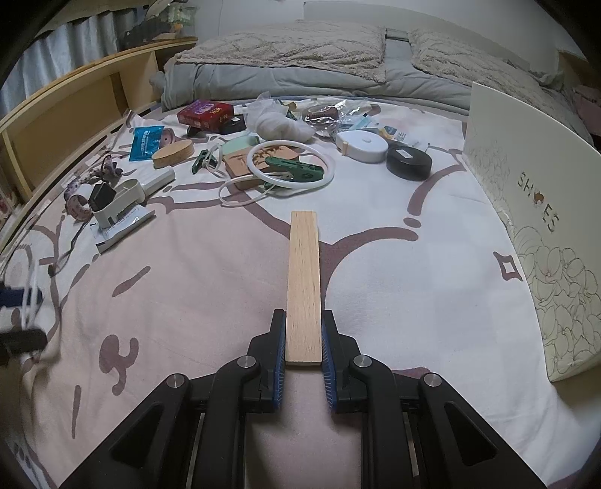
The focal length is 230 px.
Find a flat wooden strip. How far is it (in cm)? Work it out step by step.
Position in the image: (304, 271)
Endpoints: (287, 289), (320, 289)
Size in pixels = 320 - 287 = 33 px
Physical size ~ 1.7 cm
Distance = focal length * physical size / size in pixels = 230 * 1.7 / 33 = 11.8 cm
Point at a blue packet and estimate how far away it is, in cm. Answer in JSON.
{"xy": [147, 141], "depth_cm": 29.2}
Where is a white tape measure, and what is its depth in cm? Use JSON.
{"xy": [363, 146], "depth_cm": 22.0}
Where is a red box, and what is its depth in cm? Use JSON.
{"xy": [205, 112], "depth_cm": 29.6}
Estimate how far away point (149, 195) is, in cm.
21.4
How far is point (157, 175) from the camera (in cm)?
22.0
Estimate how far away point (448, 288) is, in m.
0.116
